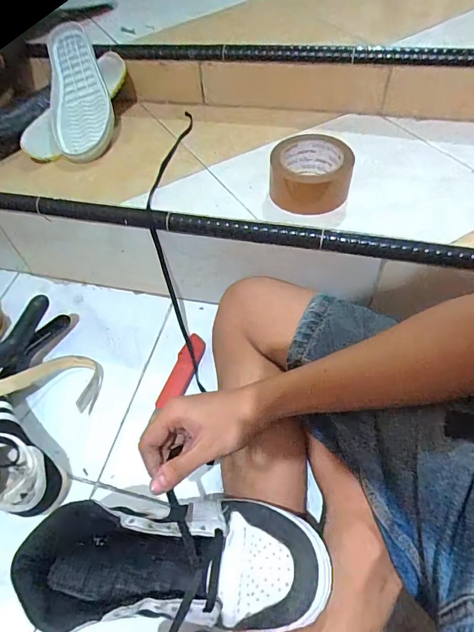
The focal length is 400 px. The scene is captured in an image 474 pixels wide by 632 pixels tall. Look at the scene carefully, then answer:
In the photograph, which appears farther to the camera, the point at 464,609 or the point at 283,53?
the point at 283,53

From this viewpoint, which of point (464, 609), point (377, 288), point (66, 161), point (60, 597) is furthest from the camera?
point (66, 161)

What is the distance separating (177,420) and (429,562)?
0.24 meters

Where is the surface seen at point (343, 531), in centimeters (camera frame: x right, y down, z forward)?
(10.2, 20.6, 37.8)

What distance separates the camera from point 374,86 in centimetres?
60.7

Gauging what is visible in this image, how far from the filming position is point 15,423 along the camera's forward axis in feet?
1.58

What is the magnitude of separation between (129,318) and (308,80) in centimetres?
46.3

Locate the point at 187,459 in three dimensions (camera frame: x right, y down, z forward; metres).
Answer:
(-0.044, 0.128, 0.354)

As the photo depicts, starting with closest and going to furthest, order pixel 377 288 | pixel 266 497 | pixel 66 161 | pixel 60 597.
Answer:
pixel 60 597 < pixel 266 497 < pixel 377 288 < pixel 66 161

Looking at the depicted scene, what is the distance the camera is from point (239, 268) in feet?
1.79

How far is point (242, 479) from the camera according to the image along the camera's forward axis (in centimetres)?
41.6

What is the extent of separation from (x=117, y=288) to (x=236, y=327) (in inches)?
10.70

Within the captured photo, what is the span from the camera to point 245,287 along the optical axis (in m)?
0.50

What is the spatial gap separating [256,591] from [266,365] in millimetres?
214

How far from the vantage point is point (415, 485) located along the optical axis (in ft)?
1.18

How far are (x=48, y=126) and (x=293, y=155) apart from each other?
38.1 centimetres

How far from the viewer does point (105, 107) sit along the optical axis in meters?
0.62

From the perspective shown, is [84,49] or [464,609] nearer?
[464,609]

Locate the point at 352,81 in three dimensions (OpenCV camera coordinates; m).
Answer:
(0.178, -0.361, 0.611)

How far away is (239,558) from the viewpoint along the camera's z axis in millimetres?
345

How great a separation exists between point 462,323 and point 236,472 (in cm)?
26.5

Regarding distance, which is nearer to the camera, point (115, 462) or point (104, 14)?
point (115, 462)

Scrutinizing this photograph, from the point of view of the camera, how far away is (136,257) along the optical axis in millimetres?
583
